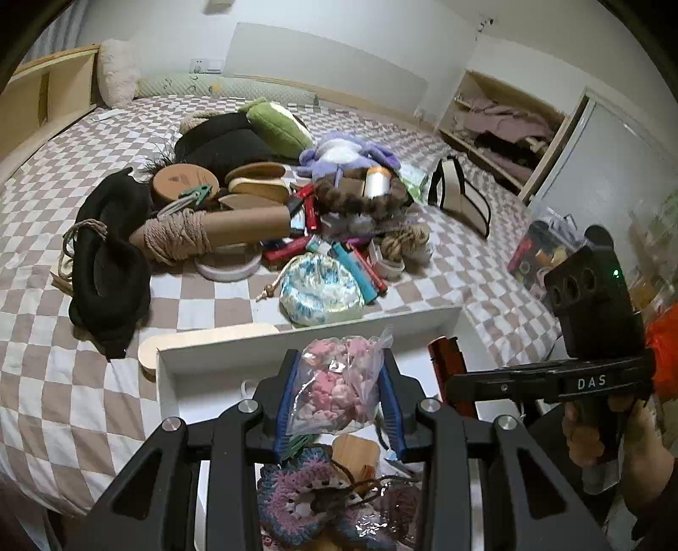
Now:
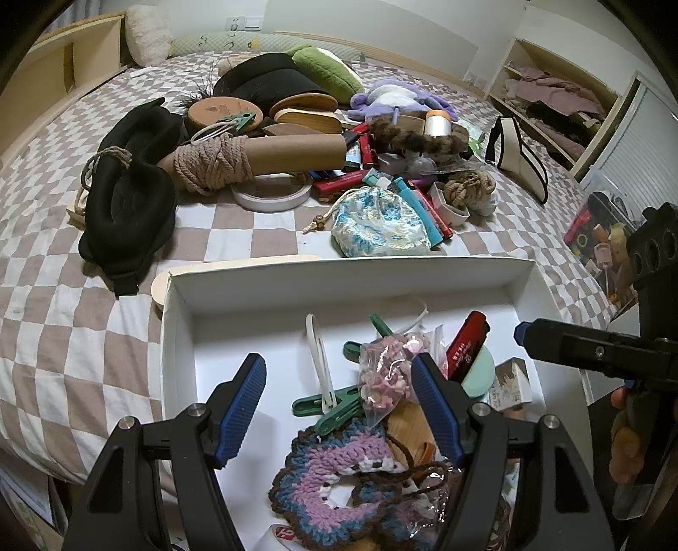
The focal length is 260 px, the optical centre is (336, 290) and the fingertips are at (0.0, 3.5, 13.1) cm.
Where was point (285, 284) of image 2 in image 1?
[244, 352]
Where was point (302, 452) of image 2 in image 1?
[268, 477]
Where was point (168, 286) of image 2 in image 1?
[157, 359]
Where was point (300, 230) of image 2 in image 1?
[253, 298]
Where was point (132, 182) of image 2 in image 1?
[110, 255]
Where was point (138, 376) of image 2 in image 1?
[136, 425]
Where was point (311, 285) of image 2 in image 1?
[264, 351]
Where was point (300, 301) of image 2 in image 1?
[258, 362]
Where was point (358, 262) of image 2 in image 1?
[300, 332]
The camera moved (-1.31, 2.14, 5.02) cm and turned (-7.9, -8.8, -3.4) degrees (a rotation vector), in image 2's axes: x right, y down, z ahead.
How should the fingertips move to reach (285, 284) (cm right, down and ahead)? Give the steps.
Same point in image 1: (244, 352)
Lens distortion: too large to triangulate
Estimated depth ≈ 15.3 cm
Right of the camera = (x - centre x) × depth / focal length = (285 - 336) × 15.3 / 260 = -3.0 cm
Down from the camera = (y - centre y) × depth / focal length = (284 - 290) × 15.3 / 260 = -0.4 cm
Offset = (right, down, depth) - fingertips = (-3.0, -0.4, 15.3) - (0.0, 3.5, 13.1) = (-3.0, -3.9, 2.2) cm
Between the fingers? no
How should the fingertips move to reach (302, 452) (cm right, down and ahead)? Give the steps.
Same point in image 1: (268, 477)
Lens distortion: too large to triangulate
Estimated depth ≈ 12.7 cm
Right of the camera ≈ -2.0 cm
Down from the camera ≈ 9.2 cm
Offset = (right, down, depth) - fingertips = (-2.0, 9.2, 12.7) - (0.0, 3.5, 13.1) = (-2.0, 5.7, -0.4) cm
Between the fingers? no
